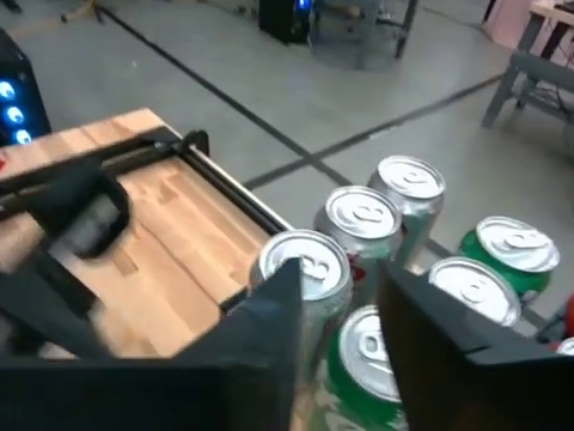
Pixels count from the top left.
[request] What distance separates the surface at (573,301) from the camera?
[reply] Around 253 millimetres.
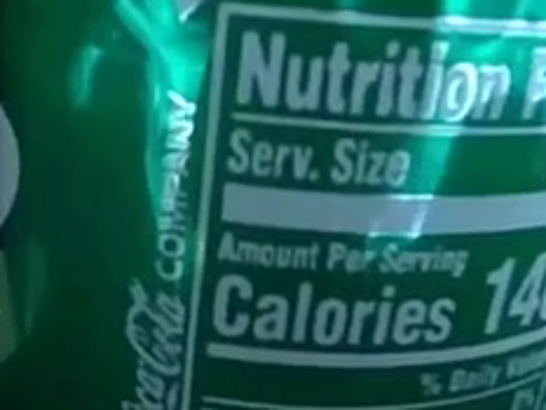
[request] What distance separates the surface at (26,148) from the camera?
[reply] Around 57 millimetres.
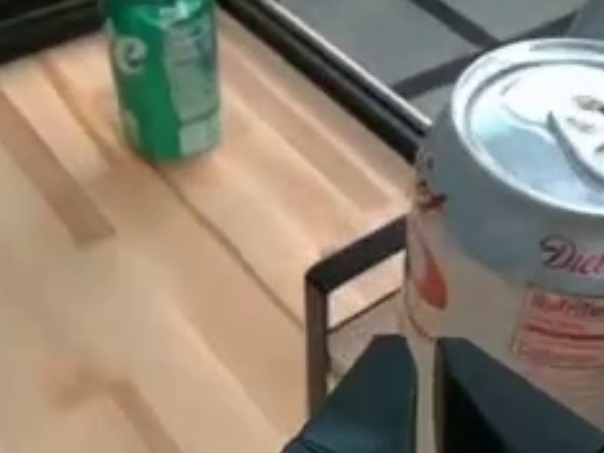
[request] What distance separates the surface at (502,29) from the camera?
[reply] Around 2119 millimetres.
